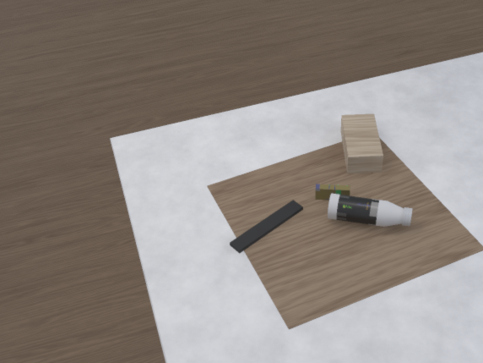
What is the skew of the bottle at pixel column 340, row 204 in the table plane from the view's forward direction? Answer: Roughly 71 deg
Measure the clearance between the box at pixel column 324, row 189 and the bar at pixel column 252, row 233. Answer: Roughly 1.3 inches
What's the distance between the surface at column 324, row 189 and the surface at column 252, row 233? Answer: Roughly 6.0 inches
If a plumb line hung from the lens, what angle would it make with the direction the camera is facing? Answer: Roughly 48 deg
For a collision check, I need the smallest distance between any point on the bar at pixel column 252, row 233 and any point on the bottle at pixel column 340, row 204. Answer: Roughly 1.9 inches
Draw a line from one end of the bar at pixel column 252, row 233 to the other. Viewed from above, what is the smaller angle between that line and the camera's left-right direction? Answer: Roughly 40 deg
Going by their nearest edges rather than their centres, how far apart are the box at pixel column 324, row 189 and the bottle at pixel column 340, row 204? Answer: Roughly 0.6 inches
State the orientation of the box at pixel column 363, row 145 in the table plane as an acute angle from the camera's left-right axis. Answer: Roughly 89 deg
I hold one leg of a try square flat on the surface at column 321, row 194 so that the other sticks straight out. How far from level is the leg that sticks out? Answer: Roughly 0 deg
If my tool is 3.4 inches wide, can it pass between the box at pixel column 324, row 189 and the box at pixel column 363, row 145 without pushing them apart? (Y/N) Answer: N
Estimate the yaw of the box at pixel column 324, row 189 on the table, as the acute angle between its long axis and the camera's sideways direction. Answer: Roughly 8 deg
